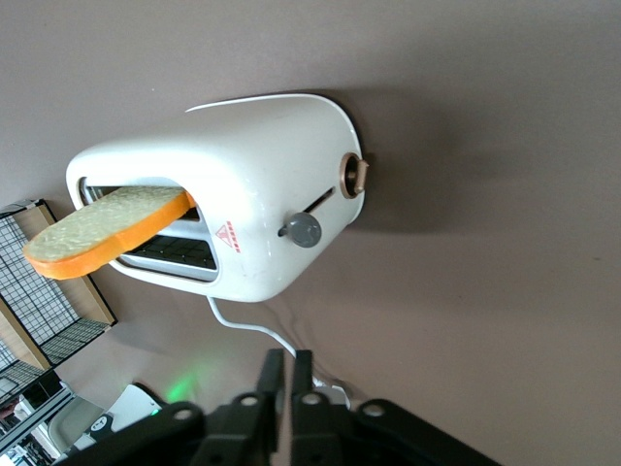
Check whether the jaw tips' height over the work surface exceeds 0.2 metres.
yes

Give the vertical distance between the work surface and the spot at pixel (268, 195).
Its height is 0.147 metres.

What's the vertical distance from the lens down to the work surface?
The camera is at 0.322 metres.

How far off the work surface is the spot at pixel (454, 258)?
It's 0.000 metres up.

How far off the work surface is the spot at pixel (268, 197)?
Its height is 0.147 metres.

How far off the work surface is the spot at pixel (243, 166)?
Its height is 0.149 metres.

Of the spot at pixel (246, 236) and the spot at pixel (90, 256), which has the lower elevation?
The spot at pixel (246, 236) is lower.

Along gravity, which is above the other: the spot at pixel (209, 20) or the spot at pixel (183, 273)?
It's the spot at pixel (183, 273).

